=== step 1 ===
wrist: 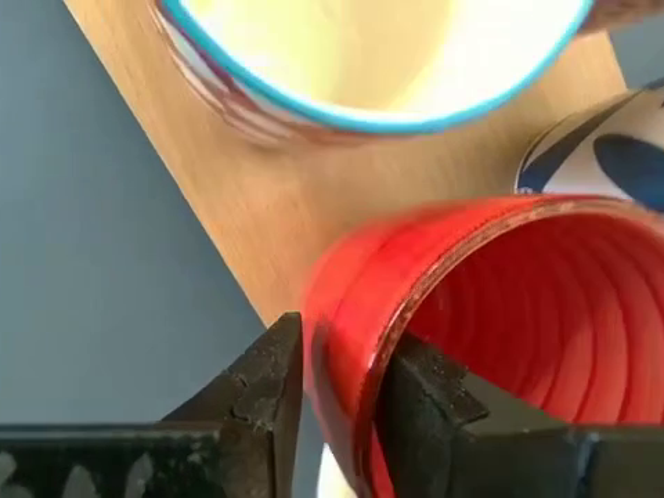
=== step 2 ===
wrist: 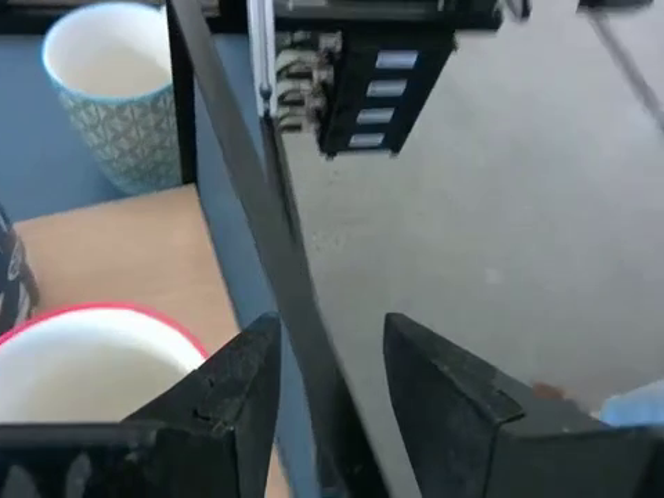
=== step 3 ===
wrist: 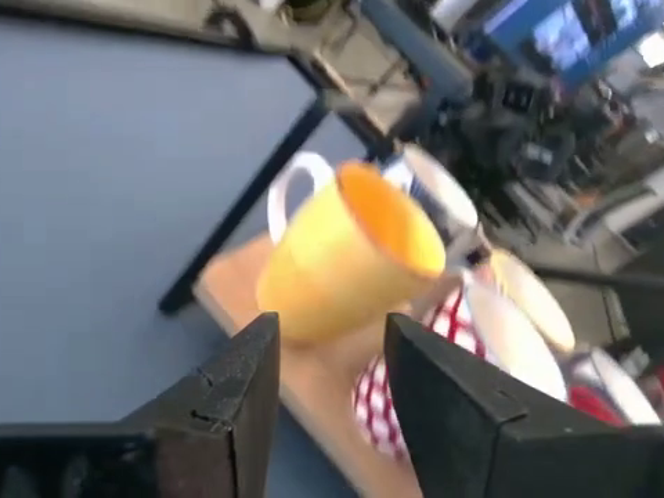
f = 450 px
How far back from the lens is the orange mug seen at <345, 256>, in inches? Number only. 9.2
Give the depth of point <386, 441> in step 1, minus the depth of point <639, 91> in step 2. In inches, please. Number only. -66.9
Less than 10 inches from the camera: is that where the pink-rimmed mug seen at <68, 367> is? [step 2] yes
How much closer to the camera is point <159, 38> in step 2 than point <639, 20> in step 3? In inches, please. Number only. 38.0
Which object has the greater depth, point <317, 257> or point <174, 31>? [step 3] point <174, 31>
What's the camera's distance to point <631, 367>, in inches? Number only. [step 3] 29.6
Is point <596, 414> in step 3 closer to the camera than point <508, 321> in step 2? yes
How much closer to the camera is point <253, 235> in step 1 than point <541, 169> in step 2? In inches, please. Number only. 51.8
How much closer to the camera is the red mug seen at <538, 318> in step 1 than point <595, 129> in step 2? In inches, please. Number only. 58.9
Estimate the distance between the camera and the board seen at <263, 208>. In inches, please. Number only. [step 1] 6.8
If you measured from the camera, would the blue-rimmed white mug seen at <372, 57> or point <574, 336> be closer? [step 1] point <574, 336>
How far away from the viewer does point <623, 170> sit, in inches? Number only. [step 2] 61.4
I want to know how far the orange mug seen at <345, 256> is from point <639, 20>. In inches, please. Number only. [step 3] 56.0
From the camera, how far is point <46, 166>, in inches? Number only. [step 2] 12.9
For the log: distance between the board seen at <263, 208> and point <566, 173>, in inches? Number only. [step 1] 4.5
